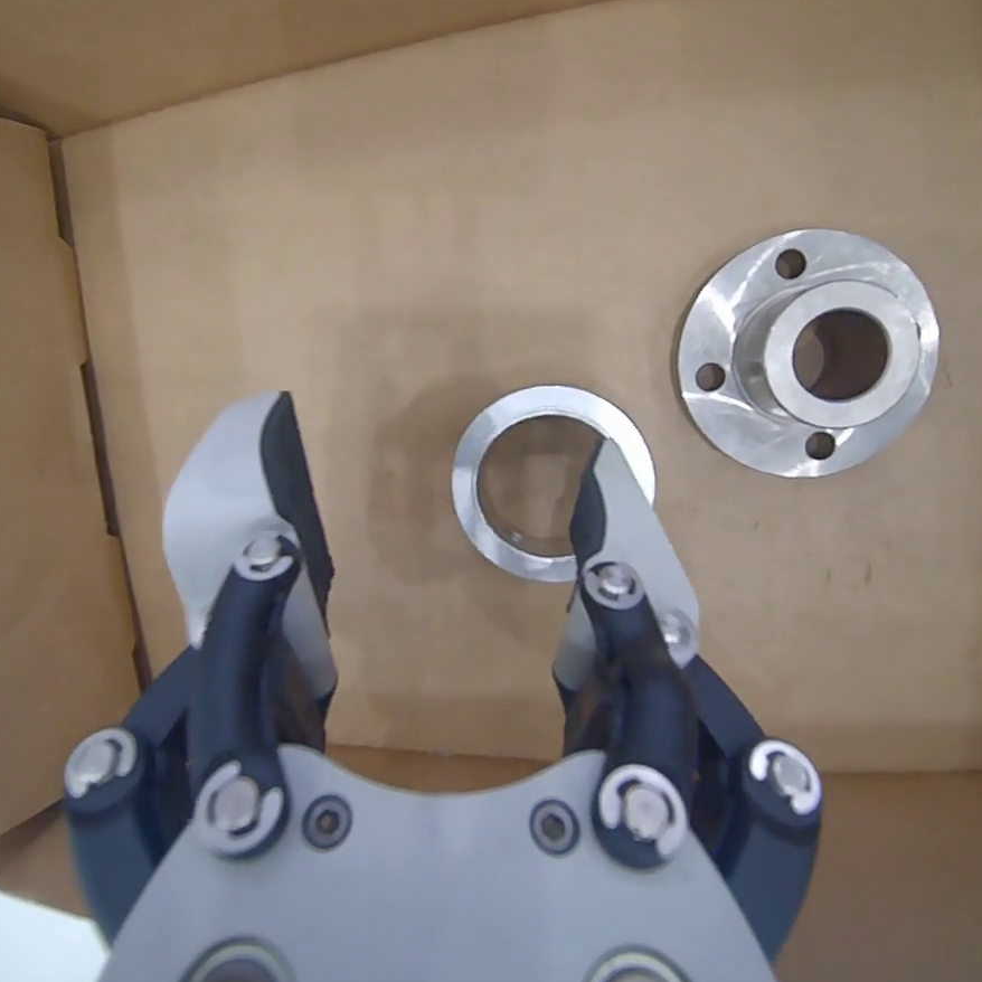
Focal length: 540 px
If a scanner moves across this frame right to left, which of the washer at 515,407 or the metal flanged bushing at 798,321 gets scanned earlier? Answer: the metal flanged bushing
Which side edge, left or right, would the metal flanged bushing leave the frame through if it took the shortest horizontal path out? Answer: right
